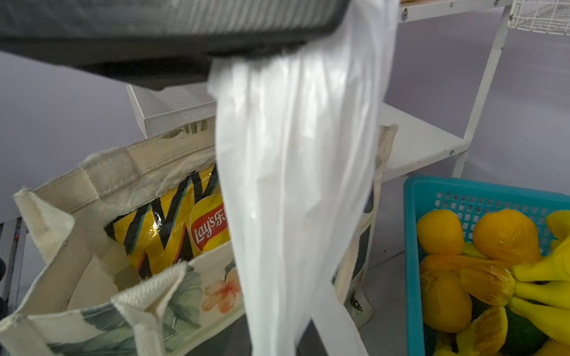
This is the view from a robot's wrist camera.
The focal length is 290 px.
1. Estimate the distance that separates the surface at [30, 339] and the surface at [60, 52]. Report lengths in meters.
0.144
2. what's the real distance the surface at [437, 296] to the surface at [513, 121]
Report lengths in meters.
0.327
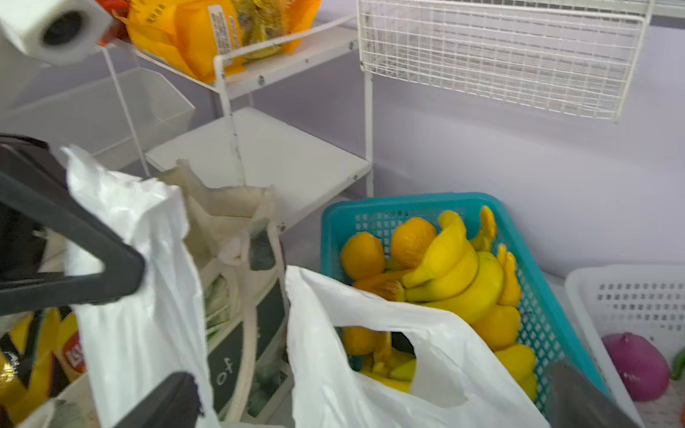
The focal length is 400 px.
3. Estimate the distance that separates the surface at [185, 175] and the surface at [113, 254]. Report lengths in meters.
0.256
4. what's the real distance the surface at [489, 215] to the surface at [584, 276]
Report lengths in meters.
0.125
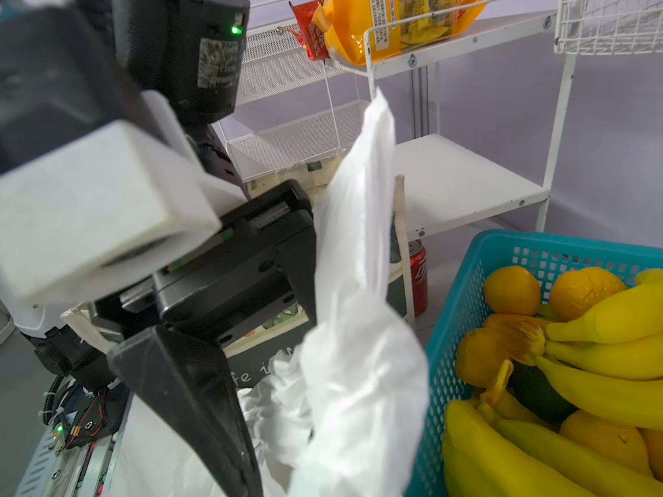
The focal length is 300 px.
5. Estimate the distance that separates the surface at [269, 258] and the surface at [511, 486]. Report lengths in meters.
0.230
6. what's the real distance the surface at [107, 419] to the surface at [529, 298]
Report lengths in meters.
0.597
